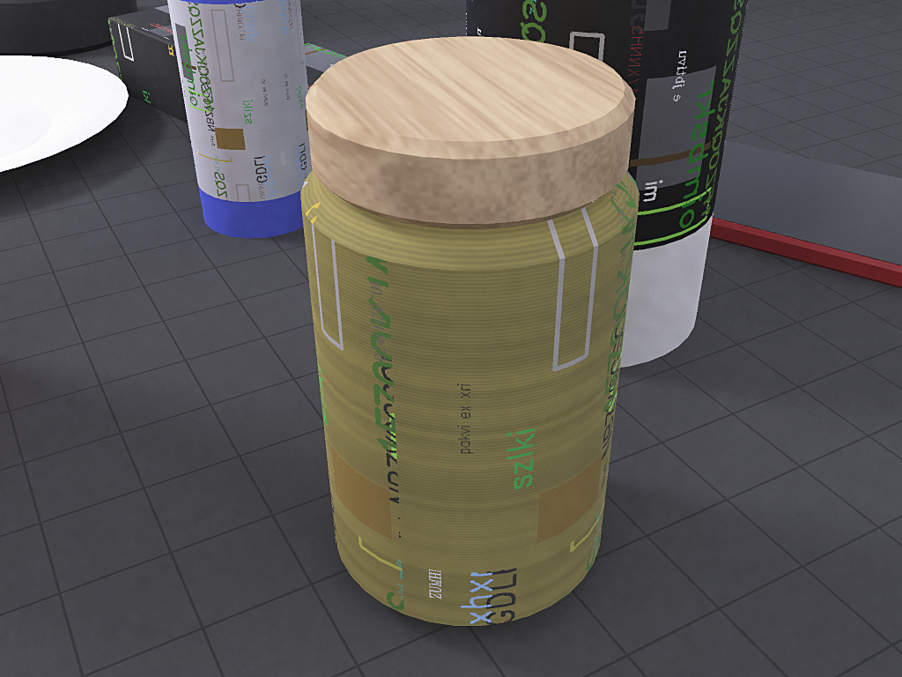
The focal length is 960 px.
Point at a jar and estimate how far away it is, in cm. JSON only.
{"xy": [469, 316], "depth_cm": 15.9}
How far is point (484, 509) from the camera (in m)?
0.183
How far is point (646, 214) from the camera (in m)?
0.261
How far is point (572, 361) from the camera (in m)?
0.171
